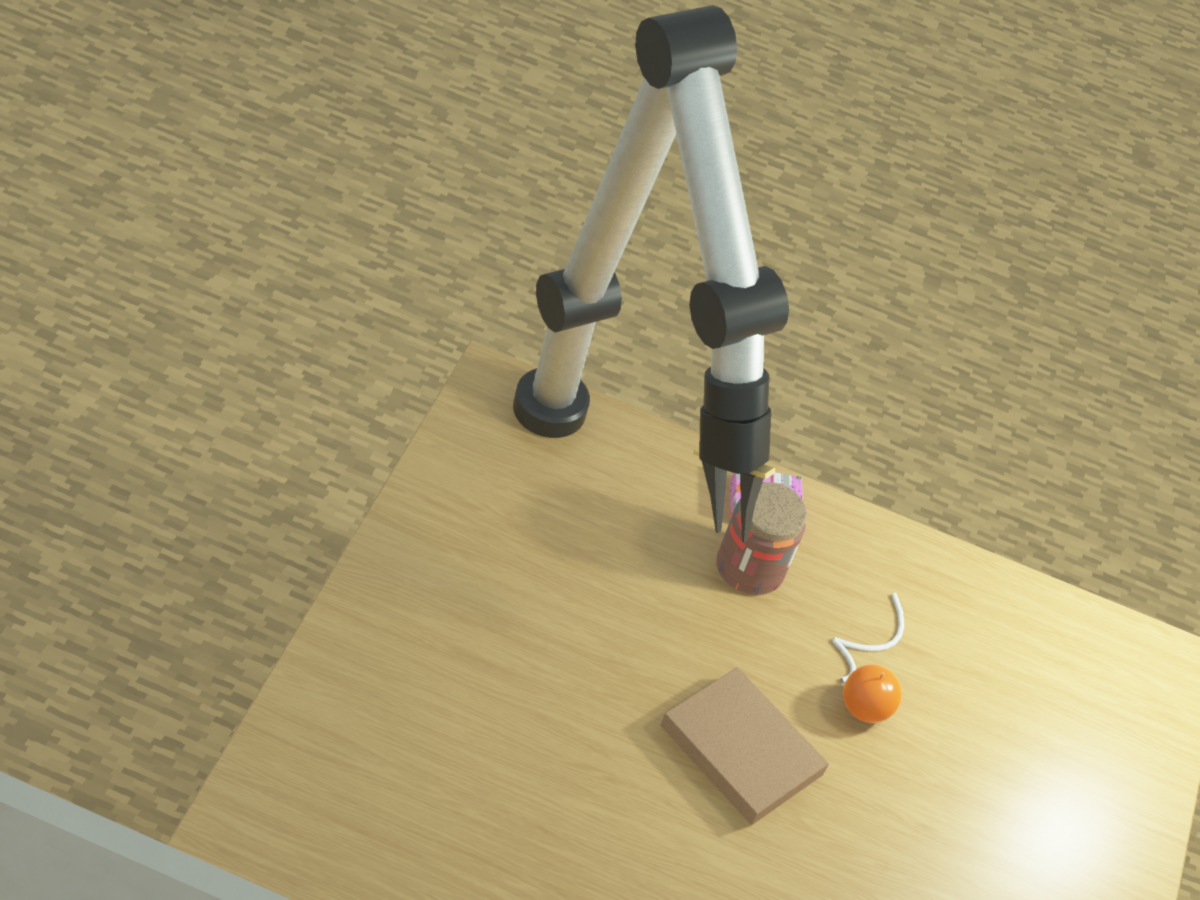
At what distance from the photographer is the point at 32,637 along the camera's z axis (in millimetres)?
2823

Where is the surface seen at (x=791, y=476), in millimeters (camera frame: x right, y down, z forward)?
(224, 31, 2392)

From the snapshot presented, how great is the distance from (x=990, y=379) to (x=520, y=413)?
4.441ft

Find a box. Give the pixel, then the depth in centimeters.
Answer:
(744, 745), 214.0 centimeters

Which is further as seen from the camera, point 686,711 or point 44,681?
point 44,681

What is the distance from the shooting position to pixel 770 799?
2103 mm

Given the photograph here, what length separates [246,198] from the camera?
3449mm

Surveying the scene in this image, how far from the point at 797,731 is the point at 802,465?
1.170 meters

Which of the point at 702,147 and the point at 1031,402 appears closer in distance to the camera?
the point at 702,147

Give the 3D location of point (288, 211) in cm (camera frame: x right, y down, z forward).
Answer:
(-52.5, -40.2, 344.7)

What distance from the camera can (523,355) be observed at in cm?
333.6

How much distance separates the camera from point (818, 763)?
2.143 metres

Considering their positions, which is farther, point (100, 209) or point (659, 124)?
point (100, 209)

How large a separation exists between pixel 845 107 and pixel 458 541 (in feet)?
6.253

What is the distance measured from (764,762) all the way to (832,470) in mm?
1223

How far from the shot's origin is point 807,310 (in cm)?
352.9

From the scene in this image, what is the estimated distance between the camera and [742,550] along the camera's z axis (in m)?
2.250

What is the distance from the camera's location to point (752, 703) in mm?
2176
